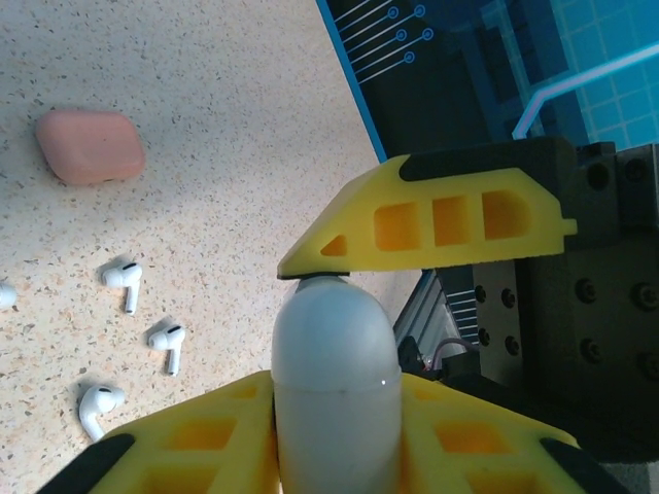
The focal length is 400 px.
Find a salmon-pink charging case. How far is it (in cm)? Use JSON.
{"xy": [88, 146], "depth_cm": 23.6}
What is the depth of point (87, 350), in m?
0.227
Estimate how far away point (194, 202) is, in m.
0.320
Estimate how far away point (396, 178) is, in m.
0.088
